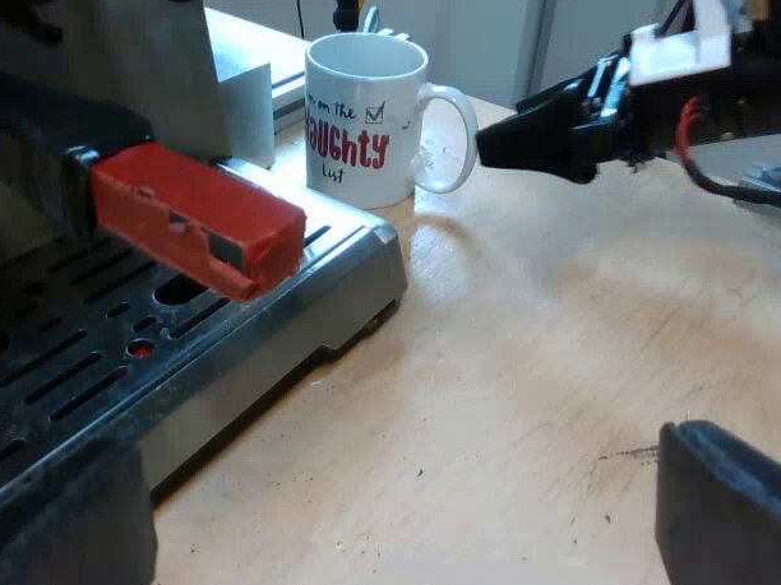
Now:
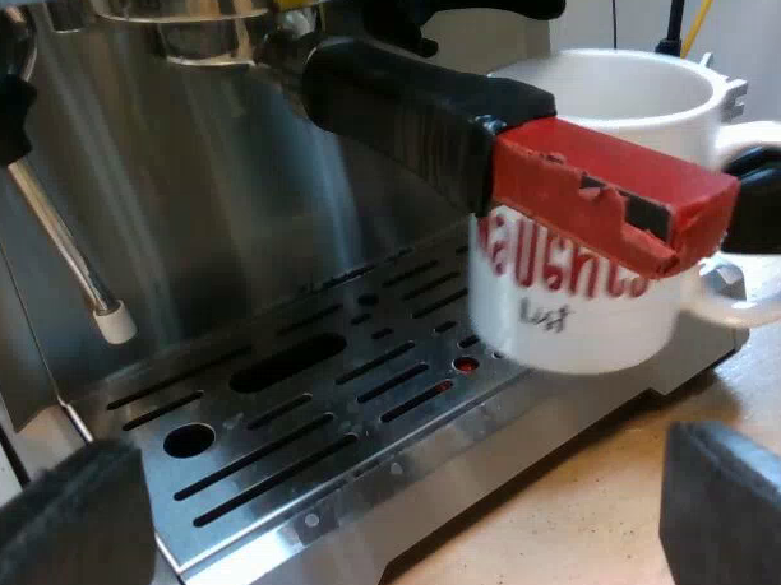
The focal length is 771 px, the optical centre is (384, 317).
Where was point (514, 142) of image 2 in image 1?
[109, 174]
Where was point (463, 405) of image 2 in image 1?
[139, 391]
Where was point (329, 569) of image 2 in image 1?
hidden
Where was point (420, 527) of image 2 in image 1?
hidden
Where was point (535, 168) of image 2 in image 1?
[129, 202]
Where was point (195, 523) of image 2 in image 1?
out of view
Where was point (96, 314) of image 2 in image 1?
out of view
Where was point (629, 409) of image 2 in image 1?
[310, 364]
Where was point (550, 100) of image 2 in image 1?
[148, 125]
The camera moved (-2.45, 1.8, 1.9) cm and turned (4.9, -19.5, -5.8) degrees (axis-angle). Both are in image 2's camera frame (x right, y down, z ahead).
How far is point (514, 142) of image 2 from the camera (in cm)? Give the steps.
In image 1: (109, 174)
Lens distortion: small
Corrected for the turn = (109, 174) rotated by (-4.9, 19.5, 5.8) degrees = (395, 235)
Disparity in x = 395 − 514 = -119 px
Pixels from centre = 395 − 384 = 11 px
Depth = (focal length × move right − pixels from centre × move ahead) / disparity = (771 × (-2.45) − 11 × 1.9) / (-119) = (-1888.95 − 20.9) / (-119) = -1909.85 / (-119) = 16.0 cm
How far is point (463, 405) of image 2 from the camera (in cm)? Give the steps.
In image 1: (139, 391)
Lens distortion: small
Corrected for the turn = (139, 391) rotated by (-4.9, 19.5, 5.8) degrees = (399, 442)
Disparity in x = 399 − 463 = -64 px
Pixels from centre = 399 − 384 = 15 px
Depth = (focal length × move right − pixels from centre × move ahead) / disparity = (771 × (-2.45) − 15 × 1.9) / (-64) = (-1888.95 − 28.5) / (-64) = -1917.45 / (-64) = 30.0 cm
